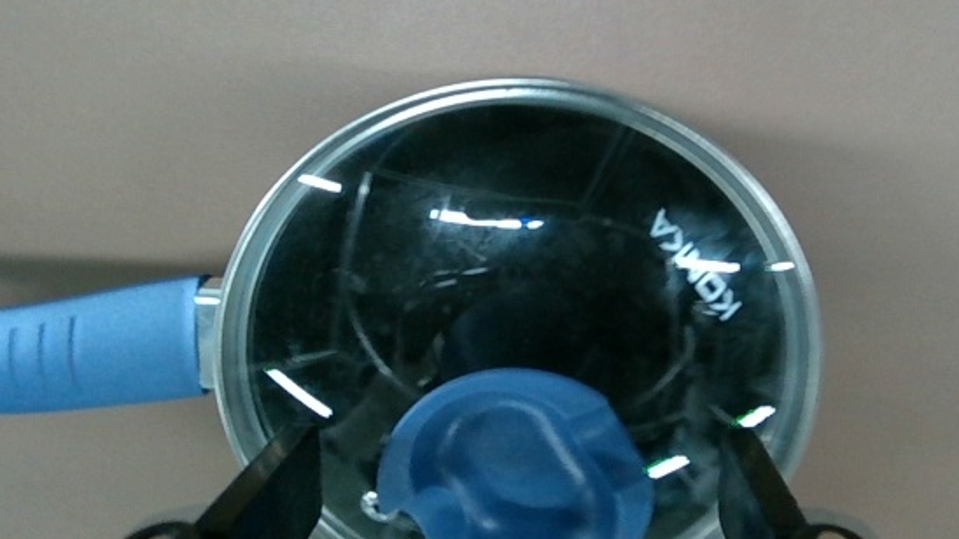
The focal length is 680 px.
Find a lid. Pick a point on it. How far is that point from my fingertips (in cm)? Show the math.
Where the fingertips would meet: pixel (522, 440), depth ≈ 16.4 cm
Lid: pixel (496, 224), depth ≈ 21.0 cm
Forward = object depth − fingertip depth = 21.0 − 16.4 = 4.6 cm
Right of the fingertips ≈ -1.1 cm
Down from the fingertips ≈ -5.0 cm
Distance = √(forward² + right² + down²) = √(4.6² + (-1.1)² + (-5.0)²) = 6.9 cm
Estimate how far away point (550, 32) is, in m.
0.258
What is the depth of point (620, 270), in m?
0.212
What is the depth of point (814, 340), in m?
0.209
